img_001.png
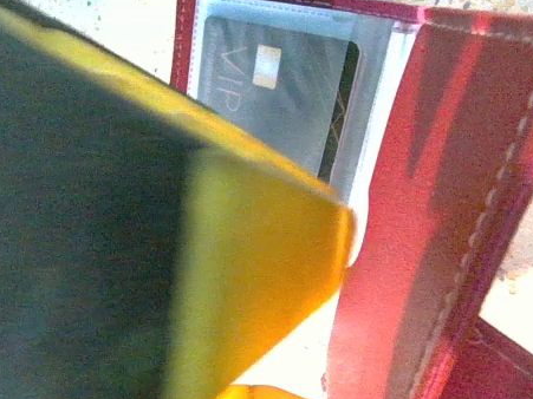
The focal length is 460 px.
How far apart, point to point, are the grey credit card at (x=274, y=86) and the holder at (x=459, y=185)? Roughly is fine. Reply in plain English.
Somewhere around 60 mm.
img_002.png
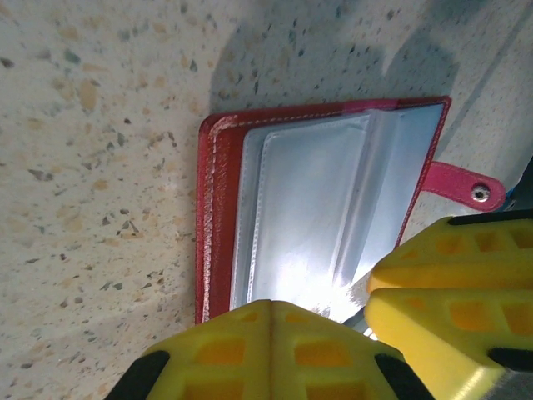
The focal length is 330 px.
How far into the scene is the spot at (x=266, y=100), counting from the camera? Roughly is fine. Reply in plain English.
96 mm, roughly.
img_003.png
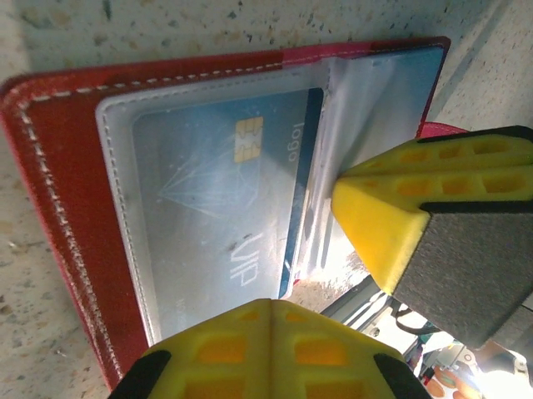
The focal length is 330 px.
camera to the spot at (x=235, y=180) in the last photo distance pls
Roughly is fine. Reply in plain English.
Around 85 mm.
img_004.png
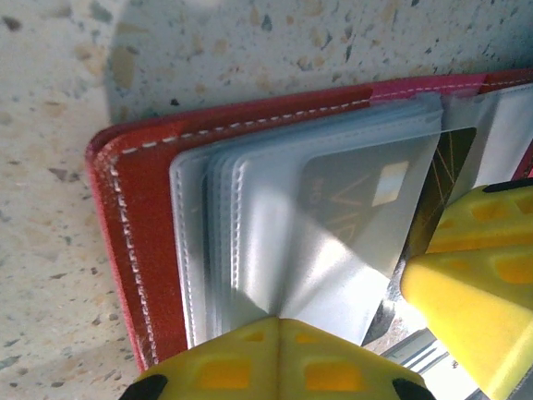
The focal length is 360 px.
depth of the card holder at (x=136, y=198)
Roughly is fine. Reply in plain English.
58 mm.
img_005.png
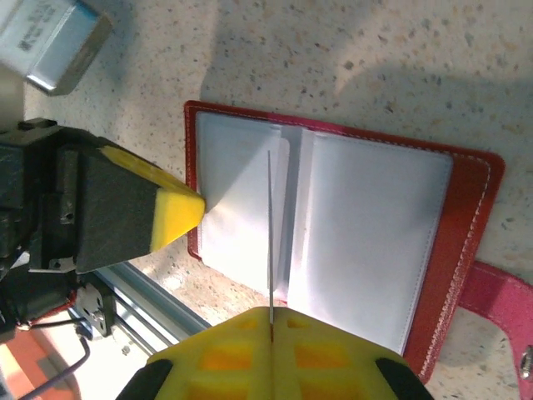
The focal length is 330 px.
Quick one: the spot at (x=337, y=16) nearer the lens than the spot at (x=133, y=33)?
Yes.
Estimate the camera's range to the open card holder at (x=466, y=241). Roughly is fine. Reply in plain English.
Roughly 114 mm.
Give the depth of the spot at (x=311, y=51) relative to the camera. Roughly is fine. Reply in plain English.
140 mm, roughly.
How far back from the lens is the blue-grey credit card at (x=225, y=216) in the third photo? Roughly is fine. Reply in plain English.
About 89 mm from the camera.
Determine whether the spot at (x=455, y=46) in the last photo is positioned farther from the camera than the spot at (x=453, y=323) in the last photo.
No.
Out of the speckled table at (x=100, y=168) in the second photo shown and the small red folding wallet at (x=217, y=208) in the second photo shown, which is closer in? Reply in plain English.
That's the speckled table.
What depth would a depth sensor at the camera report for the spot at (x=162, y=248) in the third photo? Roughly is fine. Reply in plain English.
About 79 mm from the camera.
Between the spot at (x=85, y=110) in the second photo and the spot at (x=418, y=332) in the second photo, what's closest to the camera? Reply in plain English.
The closer one is the spot at (x=85, y=110) in the second photo.
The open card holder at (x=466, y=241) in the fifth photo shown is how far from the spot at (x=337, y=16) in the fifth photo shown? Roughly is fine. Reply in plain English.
My estimate is 99 mm.
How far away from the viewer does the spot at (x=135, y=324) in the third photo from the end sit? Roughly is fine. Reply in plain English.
It's about 87 mm away.
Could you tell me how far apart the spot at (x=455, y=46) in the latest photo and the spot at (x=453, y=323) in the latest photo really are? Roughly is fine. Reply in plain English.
roughly 106 mm
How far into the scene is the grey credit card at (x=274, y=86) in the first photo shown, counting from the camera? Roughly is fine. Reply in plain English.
It's 140 mm away.
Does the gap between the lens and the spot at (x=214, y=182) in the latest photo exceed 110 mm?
Yes.
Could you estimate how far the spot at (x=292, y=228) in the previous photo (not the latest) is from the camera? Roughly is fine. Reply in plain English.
Looks like 74 mm.
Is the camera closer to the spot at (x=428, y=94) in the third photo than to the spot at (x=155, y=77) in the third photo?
No.
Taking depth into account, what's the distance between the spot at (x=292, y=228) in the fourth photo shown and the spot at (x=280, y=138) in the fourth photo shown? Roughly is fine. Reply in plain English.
~20 mm
